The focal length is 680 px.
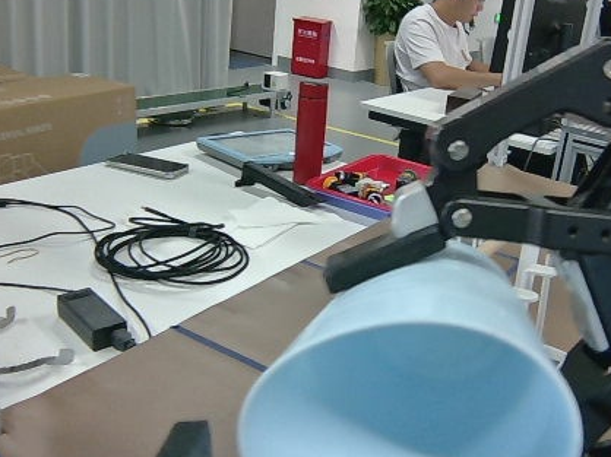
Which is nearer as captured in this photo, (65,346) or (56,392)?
(56,392)

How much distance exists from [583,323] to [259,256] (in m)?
0.943

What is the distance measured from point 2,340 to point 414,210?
0.780 metres

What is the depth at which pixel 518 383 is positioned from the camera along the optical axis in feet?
0.653

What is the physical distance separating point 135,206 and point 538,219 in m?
1.153

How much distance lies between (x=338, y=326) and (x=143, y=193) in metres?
1.217

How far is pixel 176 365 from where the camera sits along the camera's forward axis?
2.310 feet

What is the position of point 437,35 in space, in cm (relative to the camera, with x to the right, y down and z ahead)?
(52.3, -76.7, 261.1)

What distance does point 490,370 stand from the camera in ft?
0.699

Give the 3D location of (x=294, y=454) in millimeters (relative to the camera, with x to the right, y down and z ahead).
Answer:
(-3, 67, 207)

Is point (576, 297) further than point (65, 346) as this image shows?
No

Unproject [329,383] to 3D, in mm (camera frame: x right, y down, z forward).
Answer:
(8, 49, 218)

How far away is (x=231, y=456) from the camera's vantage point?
0.591 m

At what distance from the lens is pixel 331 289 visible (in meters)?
0.204

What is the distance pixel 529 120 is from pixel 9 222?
1.125 metres

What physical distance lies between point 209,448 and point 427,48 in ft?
8.542

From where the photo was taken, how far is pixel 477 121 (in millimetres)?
187

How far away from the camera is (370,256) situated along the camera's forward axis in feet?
0.652

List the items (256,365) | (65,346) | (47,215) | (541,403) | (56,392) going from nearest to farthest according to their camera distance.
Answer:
(541,403) → (56,392) → (256,365) → (65,346) → (47,215)

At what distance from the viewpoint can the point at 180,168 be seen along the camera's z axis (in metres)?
1.472

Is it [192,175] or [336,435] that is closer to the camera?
[336,435]

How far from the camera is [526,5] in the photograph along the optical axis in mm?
1214

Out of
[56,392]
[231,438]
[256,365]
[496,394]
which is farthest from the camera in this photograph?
[256,365]
